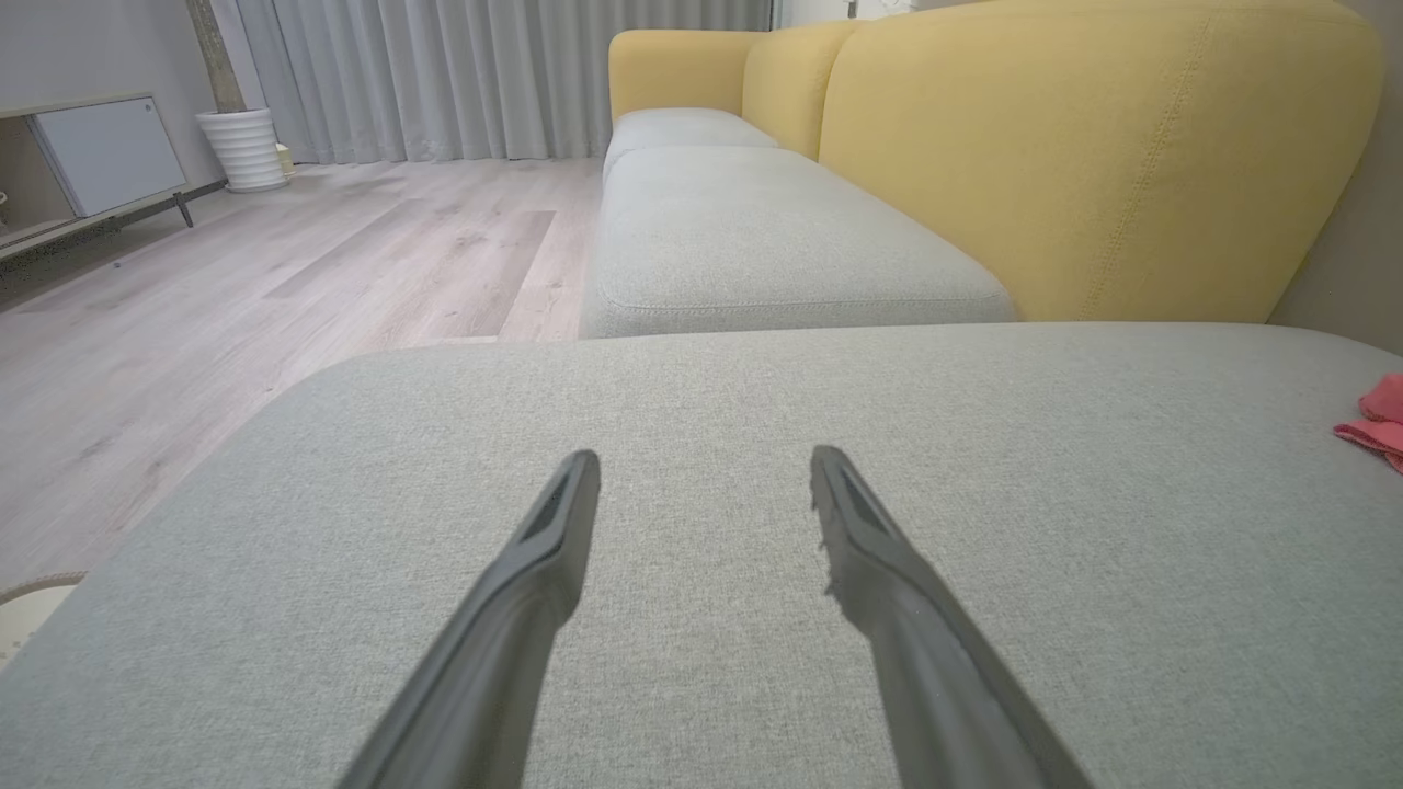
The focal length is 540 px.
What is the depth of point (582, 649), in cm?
21.9
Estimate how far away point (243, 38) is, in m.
2.876
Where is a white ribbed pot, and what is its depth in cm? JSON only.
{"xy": [236, 129], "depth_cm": 250.6}
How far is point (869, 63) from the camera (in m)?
1.177
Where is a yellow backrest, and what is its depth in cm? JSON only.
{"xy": [1113, 138], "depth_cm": 57.7}
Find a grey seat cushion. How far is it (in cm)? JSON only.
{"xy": [1108, 467], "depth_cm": 30.4}
